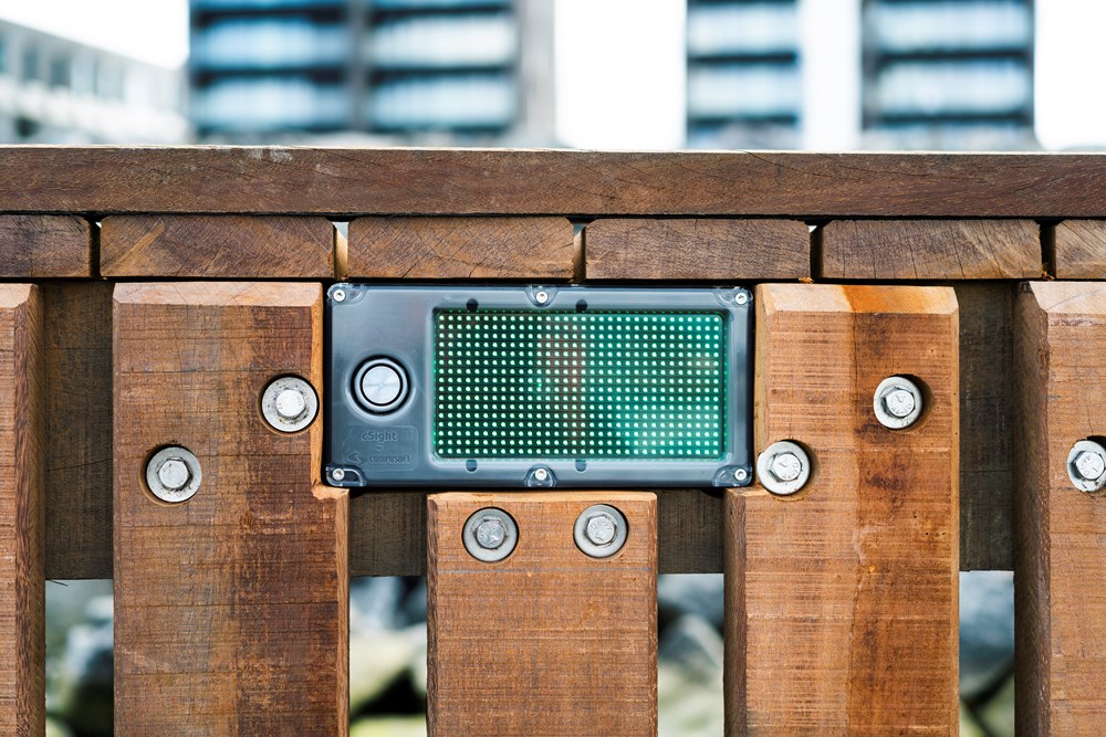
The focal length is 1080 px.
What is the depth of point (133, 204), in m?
0.690
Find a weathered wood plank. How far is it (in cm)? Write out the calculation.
Location: (79, 429)
Endpoints: (76, 281), (79, 577)
Span in the image = √((79 − 76)² + (577 − 281)²) = 296 px
Physical span ≈ 19.6 cm
Distance from the camera = focal length × physical span ÷ span in the image = 1080 × 19.6 ÷ 296 = 71.5 cm
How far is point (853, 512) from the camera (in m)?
0.691
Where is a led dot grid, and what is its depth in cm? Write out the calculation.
Location: (580, 385)
Endpoints: (436, 382), (726, 385)
Span in the image = √((726 − 436)² + (385 − 382)²) = 290 px
Physical span ≈ 19.4 cm
Distance from the camera = focal length × physical span ÷ span in the image = 1080 × 19.4 ÷ 290 = 72.2 cm
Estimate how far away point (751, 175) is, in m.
0.701
